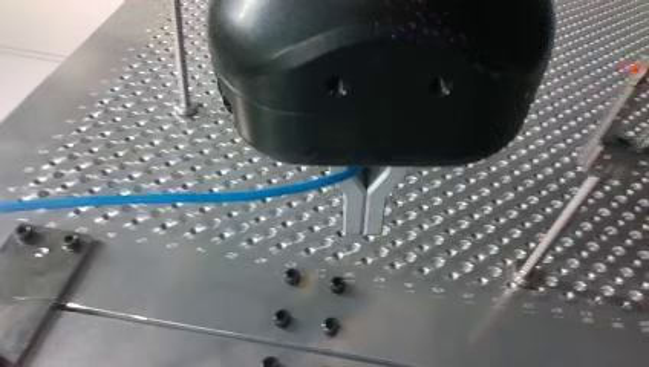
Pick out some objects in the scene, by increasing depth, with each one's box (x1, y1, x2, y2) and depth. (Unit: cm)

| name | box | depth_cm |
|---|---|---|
| thin metal rod | [514, 176, 600, 284] | 26.1 |
| black bolt | [272, 309, 292, 329] | 28.1 |
| black bolt | [321, 318, 340, 338] | 28.1 |
| dark metal plate | [0, 225, 95, 365] | 28.3 |
| black bolt | [63, 234, 81, 252] | 29.2 |
| black bolt | [15, 223, 37, 245] | 29.2 |
| black bolt | [285, 268, 302, 286] | 30.0 |
| black bolt | [329, 277, 346, 295] | 30.2 |
| thin metal rod | [171, 0, 197, 116] | 40.4 |

